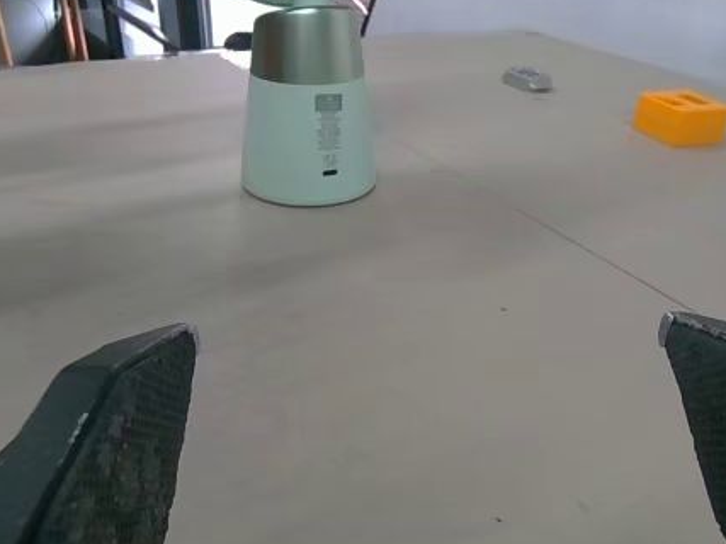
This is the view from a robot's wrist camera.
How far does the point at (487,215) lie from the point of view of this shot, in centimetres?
37.3 cm.

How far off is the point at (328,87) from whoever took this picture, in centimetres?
It's roughly 35.4 cm from the lens.

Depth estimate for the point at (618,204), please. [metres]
0.390 m, roughly.

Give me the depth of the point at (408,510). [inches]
Approximately 7.6 in.

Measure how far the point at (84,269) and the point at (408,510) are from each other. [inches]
7.8 in

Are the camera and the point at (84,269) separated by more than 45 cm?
No.

